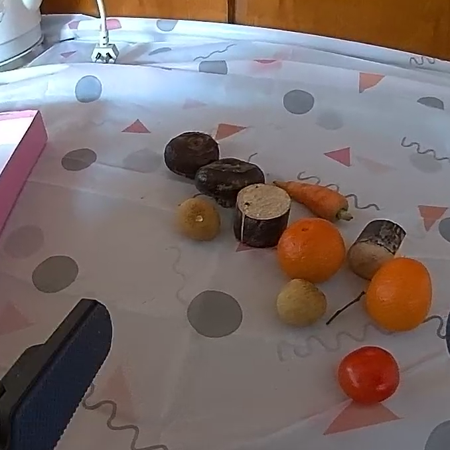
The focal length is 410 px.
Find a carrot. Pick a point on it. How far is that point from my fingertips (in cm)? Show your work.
Where the fingertips would meet: at (281, 292), depth ~ 12.9 cm
Carrot: at (321, 200), depth ~ 27.4 cm
Forward = object depth - fingertip depth = 27.4 - 12.9 = 14.5 cm
Right of the fingertips ~ 2.8 cm
Down from the fingertips ~ -2.3 cm
Straight-line distance = sqrt(forward**2 + right**2 + down**2) = sqrt(14.5**2 + 2.8**2 + (-2.3)**2) = 14.9 cm
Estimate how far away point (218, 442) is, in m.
0.153
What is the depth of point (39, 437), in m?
0.061
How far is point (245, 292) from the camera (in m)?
0.224
